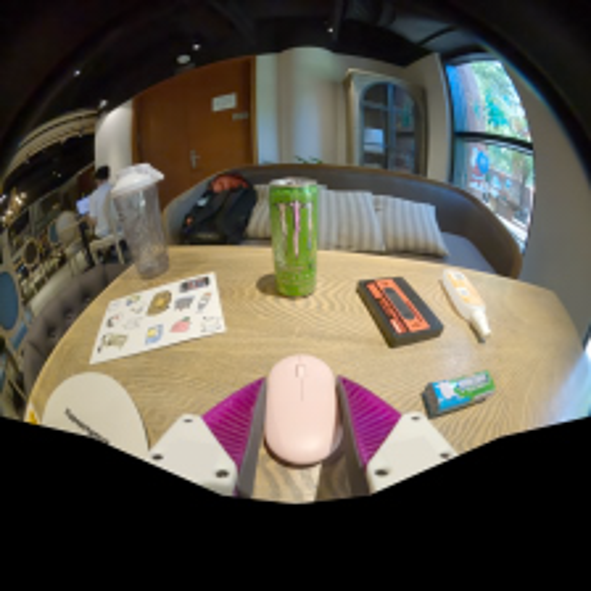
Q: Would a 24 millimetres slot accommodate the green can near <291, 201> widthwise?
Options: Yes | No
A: No
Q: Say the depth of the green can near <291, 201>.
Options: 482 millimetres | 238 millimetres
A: 238 millimetres
